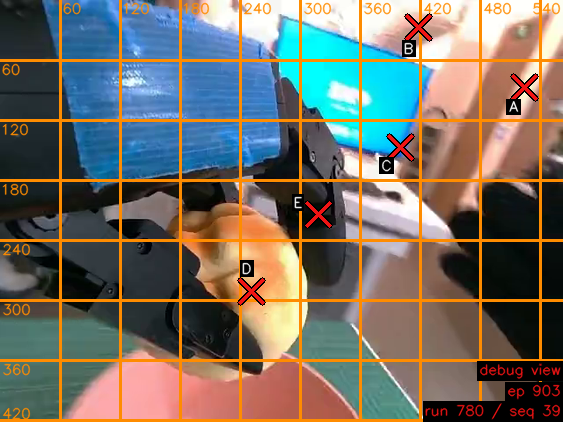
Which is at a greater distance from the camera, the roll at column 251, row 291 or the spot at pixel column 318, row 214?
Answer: spot at pixel column 318, row 214
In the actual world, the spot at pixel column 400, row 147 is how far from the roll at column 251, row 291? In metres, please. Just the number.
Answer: 1.317
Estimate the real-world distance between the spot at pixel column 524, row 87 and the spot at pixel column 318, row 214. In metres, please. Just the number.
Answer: 4.088
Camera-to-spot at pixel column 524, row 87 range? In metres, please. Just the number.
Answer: 3.289
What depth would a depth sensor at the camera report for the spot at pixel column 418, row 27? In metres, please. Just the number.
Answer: 4.247
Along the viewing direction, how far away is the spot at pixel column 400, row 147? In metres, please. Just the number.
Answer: 1.323
